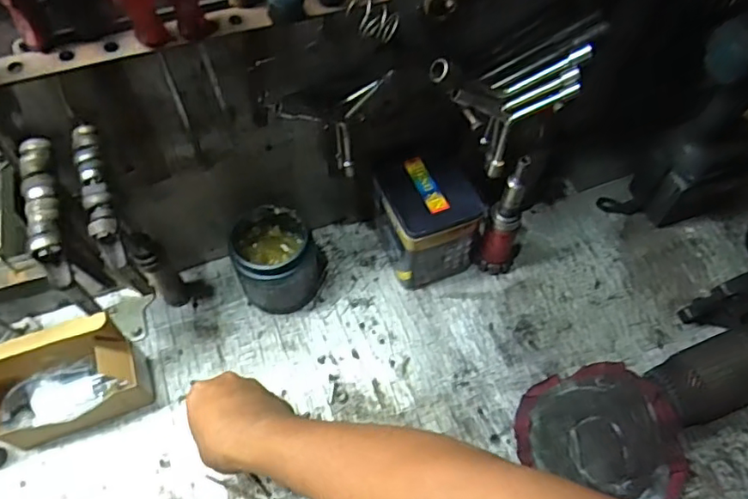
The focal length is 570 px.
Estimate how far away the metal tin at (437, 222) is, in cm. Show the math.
Opposite edges: (418, 156), (418, 288)
Physical size across the line of sight ≈ 15.7 cm
Apparent size = 288 - 156 = 132 px
Distance = focal length × physical size / apparent size = 570 × 15.7 / 132 = 67.8 cm
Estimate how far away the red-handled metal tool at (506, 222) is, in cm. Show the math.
Opposite edges: (527, 155), (493, 275)
Physical size across the line of sight ≈ 14.0 cm
Apparent size = √((527 - 493)² + (275 - 155)²) = 125 px
Distance = focal length × physical size / apparent size = 570 × 14.0 / 125 = 63.8 cm
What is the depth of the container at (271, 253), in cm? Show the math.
Opposite edges: (276, 205), (276, 314)
Physical size across the line of sight ≈ 12.2 cm
Apparent size = 314 - 205 = 109 px
Distance = focal length × physical size / apparent size = 570 × 12.2 / 109 = 63.8 cm
